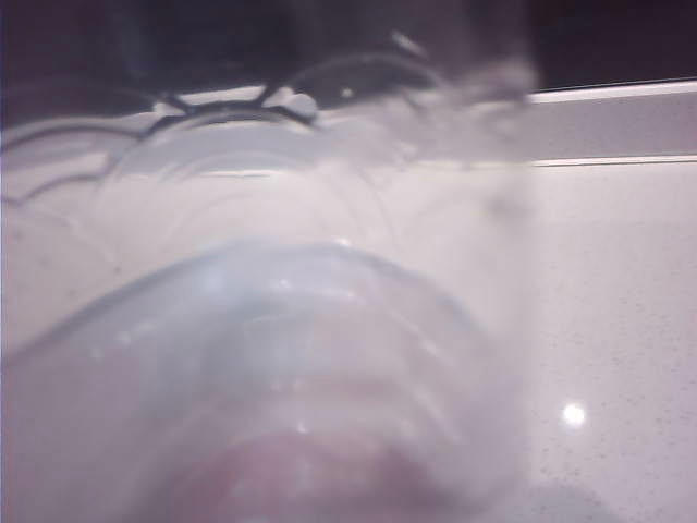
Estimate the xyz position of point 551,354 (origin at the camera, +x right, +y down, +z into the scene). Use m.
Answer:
(0.092, 0.044, 0.232)

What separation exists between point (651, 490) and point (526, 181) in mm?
271

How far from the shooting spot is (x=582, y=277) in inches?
10.96

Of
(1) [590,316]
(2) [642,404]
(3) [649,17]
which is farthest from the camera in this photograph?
(3) [649,17]

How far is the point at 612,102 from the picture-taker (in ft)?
1.240

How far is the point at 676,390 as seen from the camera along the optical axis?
20.3 cm

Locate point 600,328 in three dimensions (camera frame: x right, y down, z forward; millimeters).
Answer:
(119, 33, 241)

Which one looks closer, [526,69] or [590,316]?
[590,316]

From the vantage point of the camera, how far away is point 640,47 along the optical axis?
0.375 m

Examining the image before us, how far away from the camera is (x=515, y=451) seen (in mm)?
191

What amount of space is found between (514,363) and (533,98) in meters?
0.255

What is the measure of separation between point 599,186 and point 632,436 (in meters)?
0.231

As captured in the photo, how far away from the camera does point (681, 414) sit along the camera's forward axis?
0.193 m

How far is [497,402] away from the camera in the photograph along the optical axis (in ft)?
0.700

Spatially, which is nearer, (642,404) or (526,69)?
(642,404)

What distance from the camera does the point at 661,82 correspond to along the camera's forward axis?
0.378m

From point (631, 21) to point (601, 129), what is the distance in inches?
3.11

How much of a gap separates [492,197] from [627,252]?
0.358 ft

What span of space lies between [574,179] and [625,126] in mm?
54

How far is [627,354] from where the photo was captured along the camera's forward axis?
8.81 inches

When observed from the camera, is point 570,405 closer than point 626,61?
Yes

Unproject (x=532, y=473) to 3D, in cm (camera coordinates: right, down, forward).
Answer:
(6.5, 7.8, 18.2)

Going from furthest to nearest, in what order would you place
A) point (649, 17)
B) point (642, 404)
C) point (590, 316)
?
point (649, 17) → point (590, 316) → point (642, 404)
